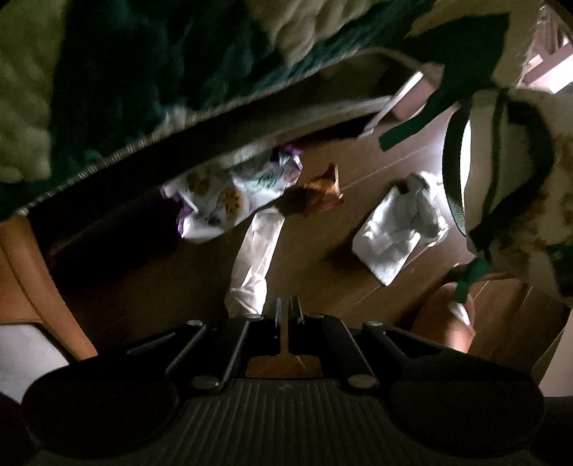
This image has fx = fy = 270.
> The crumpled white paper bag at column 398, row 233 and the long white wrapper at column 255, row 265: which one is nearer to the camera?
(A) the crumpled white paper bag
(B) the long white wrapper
(B) the long white wrapper
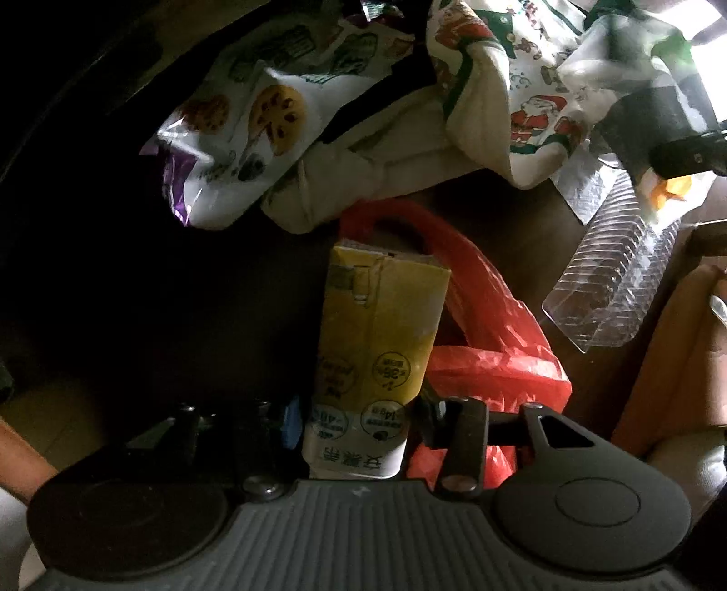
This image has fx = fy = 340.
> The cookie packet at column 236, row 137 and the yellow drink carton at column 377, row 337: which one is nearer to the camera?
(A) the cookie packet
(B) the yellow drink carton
(B) the yellow drink carton
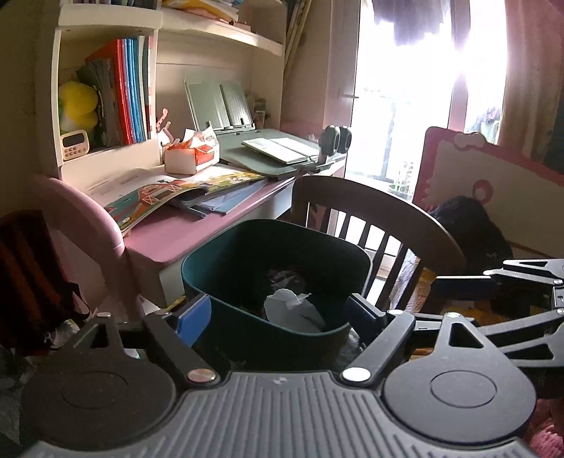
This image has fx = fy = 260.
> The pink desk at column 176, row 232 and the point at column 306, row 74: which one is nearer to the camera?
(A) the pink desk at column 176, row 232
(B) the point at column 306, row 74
(A) the pink desk at column 176, row 232
